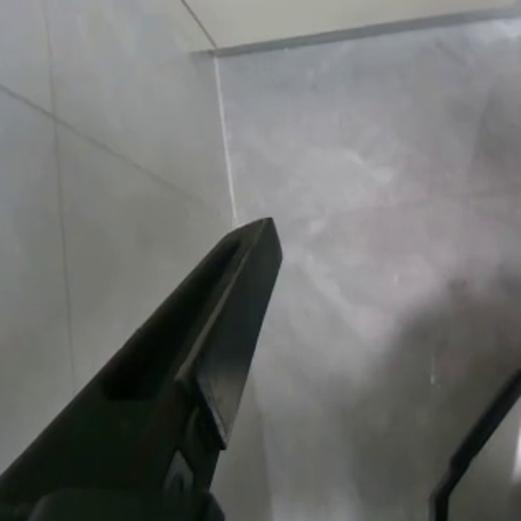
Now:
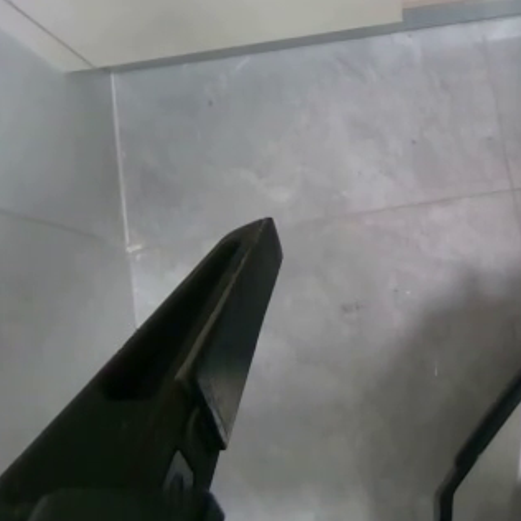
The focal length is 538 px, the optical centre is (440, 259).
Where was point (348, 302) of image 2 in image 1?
[455, 281]
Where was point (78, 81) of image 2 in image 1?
[196, 61]
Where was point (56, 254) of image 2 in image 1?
[190, 228]
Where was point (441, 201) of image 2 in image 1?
out of view
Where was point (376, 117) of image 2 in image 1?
[476, 101]
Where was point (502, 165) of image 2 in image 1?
out of view
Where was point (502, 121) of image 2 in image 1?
out of view
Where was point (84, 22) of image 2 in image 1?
out of view
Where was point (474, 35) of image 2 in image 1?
out of view
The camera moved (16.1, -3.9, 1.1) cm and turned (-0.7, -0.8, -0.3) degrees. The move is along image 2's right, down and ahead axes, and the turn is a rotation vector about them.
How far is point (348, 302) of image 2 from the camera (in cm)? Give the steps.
Match in image 1: (455, 281)
Lens distortion: small
Corrected for the turn = (455, 281) rotated by (0.7, 0.8, 0.3) degrees = (462, 275)
Disparity in x = 462 - 348 = 114 px
Pixels from centre = 462 - 440 = 22 px
Depth = (focal length * move right - pixels from centre * move ahead) / disparity = (538 * 16.1 - 22 * 1.1) / 114 = (8661.8 - 24.2) / 114 = 8637.6 / 114 = 75.8 cm
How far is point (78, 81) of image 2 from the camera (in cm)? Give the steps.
Match in image 1: (196, 61)
Lens distortion: too large to triangulate
Depth by eye ~ 68.4 cm
